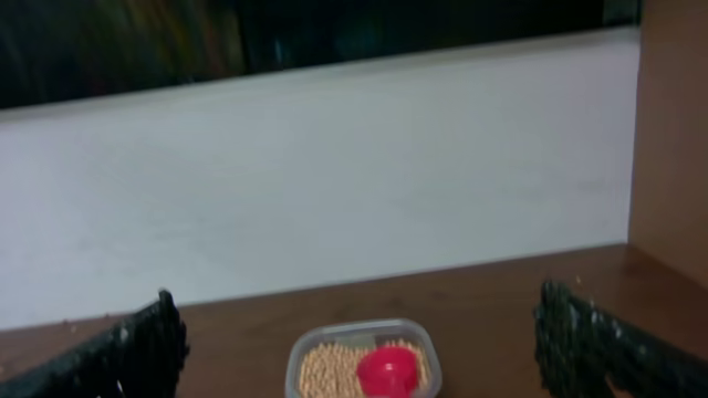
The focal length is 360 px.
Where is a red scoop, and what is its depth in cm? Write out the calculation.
Position in the image: (387, 369)
Edge pixels: (357, 372), (416, 372)
Apparent size = 416 − 357 = 59 px
Actual size ≈ 6.2 cm
Distance = focal length × actual size / apparent size = 360 × 6.2 / 59 = 37.8 cm
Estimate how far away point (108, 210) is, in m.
0.591
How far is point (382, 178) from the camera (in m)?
0.605
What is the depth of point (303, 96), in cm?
55.9
